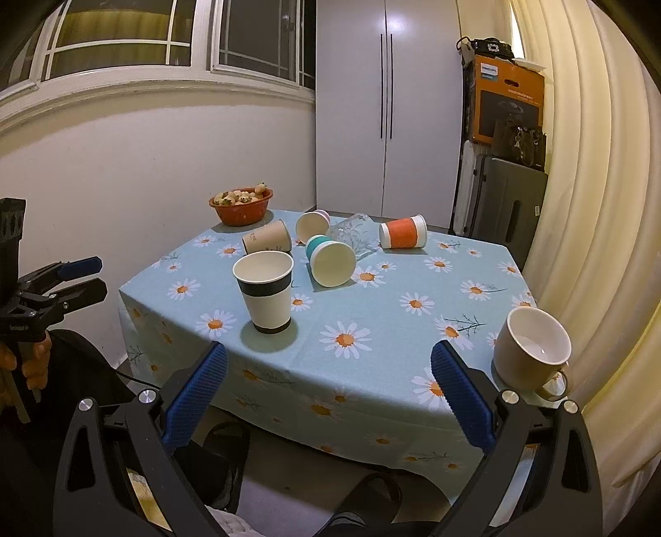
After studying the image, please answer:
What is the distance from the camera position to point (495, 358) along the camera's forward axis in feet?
0.811

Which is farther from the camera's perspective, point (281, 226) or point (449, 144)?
point (449, 144)

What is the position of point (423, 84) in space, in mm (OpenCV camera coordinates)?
(613, -1212, 1199)

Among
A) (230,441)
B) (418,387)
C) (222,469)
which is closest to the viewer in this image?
(418,387)

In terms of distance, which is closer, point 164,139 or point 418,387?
point 418,387

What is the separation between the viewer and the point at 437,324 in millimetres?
335

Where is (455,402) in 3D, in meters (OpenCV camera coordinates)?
(0.050, 0.050, 0.081)

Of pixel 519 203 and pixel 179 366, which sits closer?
pixel 179 366

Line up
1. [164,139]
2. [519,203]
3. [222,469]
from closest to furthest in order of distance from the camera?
[222,469] < [164,139] < [519,203]

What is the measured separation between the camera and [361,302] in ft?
1.262

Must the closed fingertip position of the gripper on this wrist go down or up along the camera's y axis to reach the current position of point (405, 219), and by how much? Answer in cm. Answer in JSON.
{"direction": "up", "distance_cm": 15.5}

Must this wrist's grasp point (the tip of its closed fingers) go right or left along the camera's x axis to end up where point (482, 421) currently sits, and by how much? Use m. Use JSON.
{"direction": "right", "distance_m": 0.049}

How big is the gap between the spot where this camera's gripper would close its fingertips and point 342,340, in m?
0.195

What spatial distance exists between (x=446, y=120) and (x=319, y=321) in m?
1.601

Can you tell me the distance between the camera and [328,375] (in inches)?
10.63

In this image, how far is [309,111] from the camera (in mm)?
1517

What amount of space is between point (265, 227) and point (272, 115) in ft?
3.449

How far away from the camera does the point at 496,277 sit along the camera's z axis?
0.435m

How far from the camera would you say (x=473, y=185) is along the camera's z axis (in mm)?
1181

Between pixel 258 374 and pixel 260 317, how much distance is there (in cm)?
7.6

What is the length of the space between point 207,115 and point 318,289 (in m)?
0.885

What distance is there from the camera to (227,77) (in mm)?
775

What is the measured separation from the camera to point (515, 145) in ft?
2.775

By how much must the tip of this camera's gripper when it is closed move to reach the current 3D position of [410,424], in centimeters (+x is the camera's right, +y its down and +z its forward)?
(9.4, 13.4, 11.4)

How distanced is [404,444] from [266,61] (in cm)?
165.6

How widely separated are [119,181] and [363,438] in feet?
2.905

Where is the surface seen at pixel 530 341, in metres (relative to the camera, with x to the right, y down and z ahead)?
(0.282, 0.093, 0.260)
